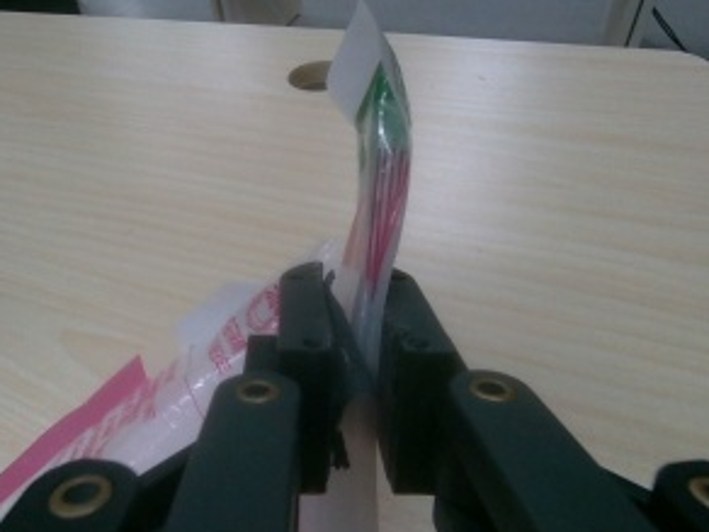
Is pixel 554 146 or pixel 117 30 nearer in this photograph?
pixel 554 146

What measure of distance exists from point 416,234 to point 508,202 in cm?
5.4

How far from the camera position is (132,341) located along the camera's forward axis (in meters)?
0.221

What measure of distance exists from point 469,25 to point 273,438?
2.075 metres

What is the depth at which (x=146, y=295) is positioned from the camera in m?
0.240

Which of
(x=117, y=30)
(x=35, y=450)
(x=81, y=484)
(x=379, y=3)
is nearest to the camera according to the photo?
(x=81, y=484)

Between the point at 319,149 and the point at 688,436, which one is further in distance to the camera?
the point at 319,149

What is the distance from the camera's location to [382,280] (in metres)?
0.093

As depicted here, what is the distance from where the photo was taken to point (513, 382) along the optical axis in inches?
2.84

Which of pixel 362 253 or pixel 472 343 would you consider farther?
pixel 472 343

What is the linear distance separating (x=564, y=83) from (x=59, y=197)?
0.332 metres

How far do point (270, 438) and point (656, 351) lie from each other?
0.202 m

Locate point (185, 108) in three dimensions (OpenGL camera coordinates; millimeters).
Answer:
(-121, 113, -368)

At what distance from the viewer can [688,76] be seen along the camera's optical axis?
14.61 inches

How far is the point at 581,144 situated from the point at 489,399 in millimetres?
286

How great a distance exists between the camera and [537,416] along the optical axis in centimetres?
6.6

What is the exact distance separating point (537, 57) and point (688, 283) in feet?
0.734

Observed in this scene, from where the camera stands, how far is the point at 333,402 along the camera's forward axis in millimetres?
77

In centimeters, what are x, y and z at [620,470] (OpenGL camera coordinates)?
(8.7, -6.7, -18.4)

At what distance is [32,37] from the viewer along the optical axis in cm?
48.0

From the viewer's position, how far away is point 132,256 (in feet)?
0.850

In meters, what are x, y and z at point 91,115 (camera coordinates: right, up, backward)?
(-0.193, 0.110, -0.367)

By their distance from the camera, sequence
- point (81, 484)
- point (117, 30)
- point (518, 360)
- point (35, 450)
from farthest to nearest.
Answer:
1. point (117, 30)
2. point (518, 360)
3. point (35, 450)
4. point (81, 484)
